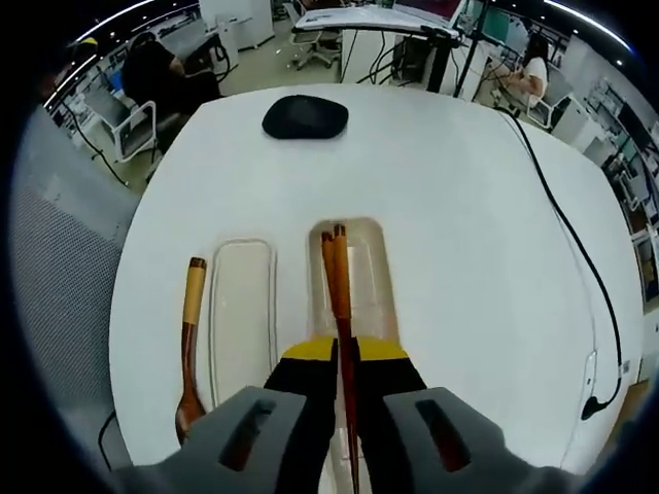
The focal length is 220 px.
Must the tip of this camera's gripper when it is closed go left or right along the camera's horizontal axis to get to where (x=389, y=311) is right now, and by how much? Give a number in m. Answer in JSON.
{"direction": "right", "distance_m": 0.022}

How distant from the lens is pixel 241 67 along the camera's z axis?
2.195 m

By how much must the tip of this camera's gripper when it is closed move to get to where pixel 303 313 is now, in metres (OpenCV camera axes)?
(-0.038, -0.005, 0.014)

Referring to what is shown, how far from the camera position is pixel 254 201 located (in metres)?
0.183

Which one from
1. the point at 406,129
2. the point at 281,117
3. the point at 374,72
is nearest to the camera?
the point at 281,117

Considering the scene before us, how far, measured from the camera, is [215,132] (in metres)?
0.237

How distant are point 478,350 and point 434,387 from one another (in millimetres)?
45

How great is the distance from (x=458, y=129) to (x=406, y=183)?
0.149m

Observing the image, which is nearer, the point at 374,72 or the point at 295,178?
the point at 295,178

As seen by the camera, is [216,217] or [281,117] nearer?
[216,217]

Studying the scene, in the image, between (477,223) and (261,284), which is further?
(477,223)

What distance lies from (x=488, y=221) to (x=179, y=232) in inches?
11.83

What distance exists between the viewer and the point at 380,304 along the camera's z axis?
0.142 m

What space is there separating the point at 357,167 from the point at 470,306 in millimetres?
158

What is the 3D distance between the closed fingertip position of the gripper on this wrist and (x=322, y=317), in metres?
0.027

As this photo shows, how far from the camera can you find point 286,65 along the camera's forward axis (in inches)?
80.67

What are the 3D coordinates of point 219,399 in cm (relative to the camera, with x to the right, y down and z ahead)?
(-9.1, 12.0, 10.9)

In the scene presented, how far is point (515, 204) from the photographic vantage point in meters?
0.186

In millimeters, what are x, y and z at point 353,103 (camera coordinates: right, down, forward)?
(16, -186, 255)

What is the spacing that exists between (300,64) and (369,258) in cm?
279.2

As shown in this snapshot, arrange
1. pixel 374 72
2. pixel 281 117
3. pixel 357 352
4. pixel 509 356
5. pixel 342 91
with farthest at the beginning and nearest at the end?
1. pixel 374 72
2. pixel 342 91
3. pixel 281 117
4. pixel 509 356
5. pixel 357 352

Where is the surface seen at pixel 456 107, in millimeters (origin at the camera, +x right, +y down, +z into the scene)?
(187, -214, 269)

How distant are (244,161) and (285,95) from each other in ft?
0.500

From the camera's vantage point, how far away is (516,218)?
178 mm

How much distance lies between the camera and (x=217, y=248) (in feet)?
0.533

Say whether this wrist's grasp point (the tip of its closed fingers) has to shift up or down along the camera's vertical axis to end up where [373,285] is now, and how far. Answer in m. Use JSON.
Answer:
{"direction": "up", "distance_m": 0.023}

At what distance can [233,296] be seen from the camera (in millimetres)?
146
